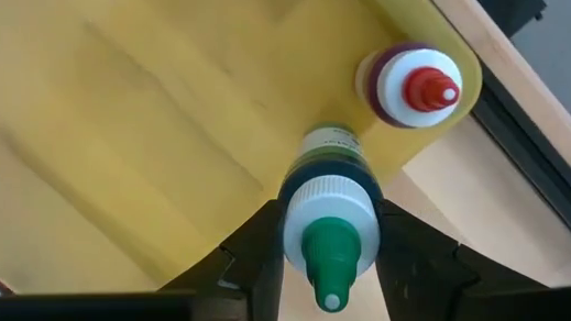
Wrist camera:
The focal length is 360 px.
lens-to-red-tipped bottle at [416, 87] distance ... 5 inches
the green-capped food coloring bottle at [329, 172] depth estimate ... 4 inches
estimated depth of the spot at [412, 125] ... 5 inches
